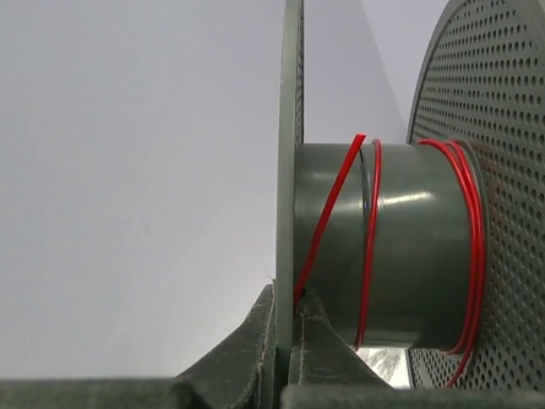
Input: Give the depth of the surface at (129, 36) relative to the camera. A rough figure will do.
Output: Looks like 64 centimetres.
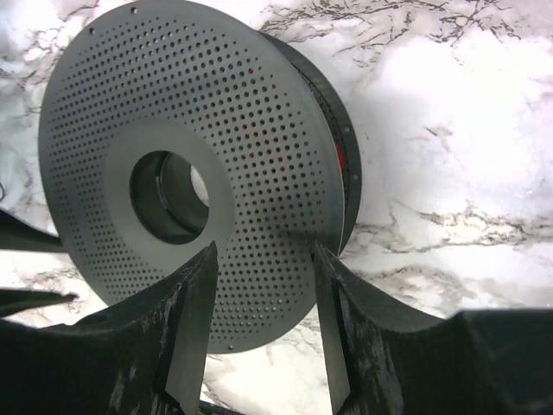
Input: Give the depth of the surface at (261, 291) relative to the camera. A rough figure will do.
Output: Looks like 18 centimetres.
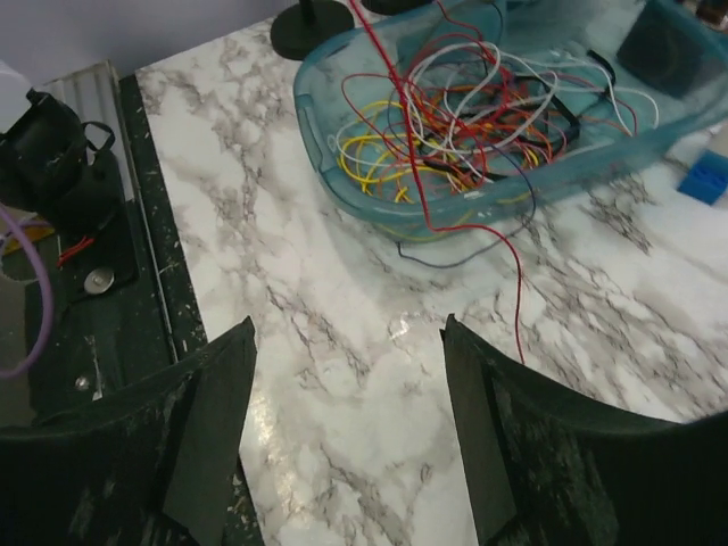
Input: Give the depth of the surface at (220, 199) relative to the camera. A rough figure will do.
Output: Looks like 48 centimetres.
